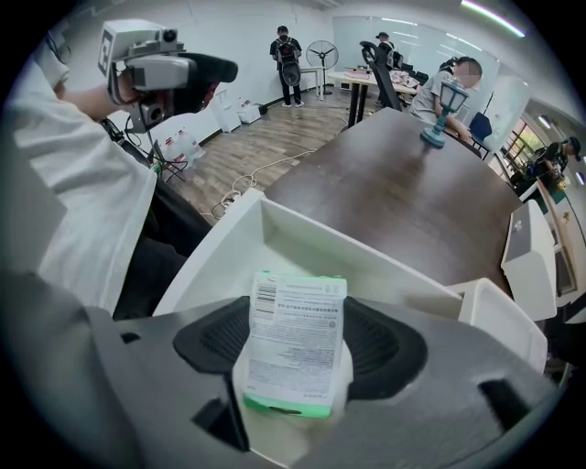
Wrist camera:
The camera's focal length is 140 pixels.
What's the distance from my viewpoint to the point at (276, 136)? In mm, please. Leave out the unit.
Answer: 1755
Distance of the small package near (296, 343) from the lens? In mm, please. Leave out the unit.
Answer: 81
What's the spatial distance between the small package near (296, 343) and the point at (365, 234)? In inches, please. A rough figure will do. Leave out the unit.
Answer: 6
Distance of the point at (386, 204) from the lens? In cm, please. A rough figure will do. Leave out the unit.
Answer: 18
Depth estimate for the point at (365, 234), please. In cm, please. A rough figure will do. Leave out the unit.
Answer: 16
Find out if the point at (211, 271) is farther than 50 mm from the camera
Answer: yes
